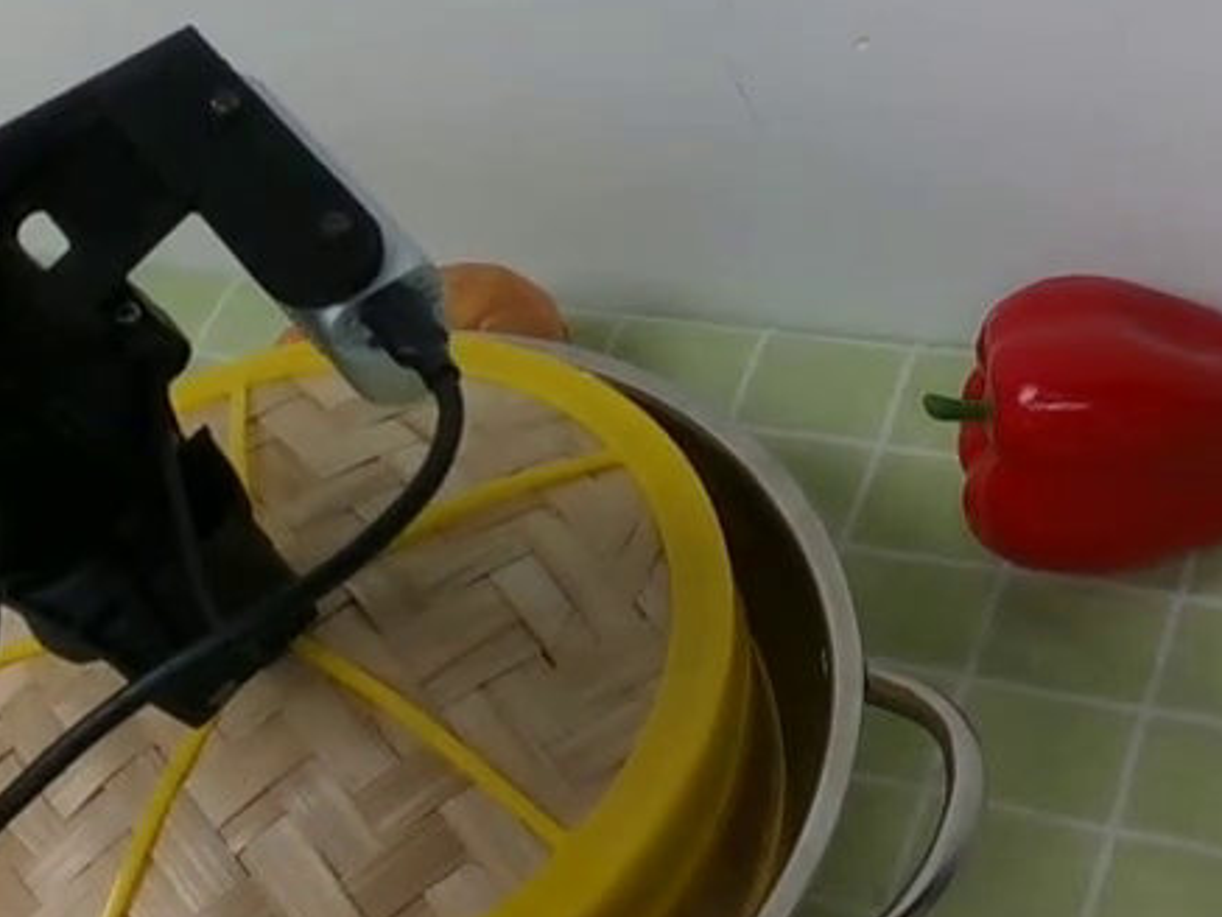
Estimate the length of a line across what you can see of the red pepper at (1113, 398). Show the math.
True size ≈ 7.9 cm
Endpoints: (1073, 277), (1166, 558)
Size in the image = √((1166 - 1073)² + (558 - 277)²) = 296 px
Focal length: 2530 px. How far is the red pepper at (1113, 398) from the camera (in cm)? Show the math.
Depth = focal length · true size / size in the image = 2530 · 7.9 / 296 = 67.5 cm
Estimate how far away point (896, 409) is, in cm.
75.8
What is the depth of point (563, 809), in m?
0.57
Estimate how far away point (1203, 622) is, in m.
0.68
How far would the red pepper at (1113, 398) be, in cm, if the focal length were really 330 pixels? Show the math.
Depth = focal length · true size / size in the image = 330 · 7.9 / 296 = 8.8 cm
